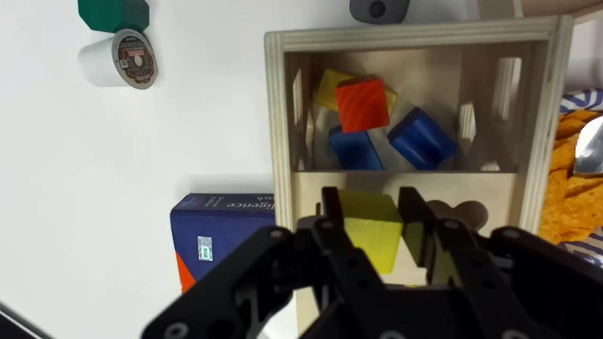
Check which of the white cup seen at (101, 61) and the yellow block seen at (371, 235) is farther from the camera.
the white cup
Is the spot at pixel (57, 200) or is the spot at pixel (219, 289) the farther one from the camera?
the spot at pixel (57, 200)
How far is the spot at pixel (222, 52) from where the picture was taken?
0.312 meters
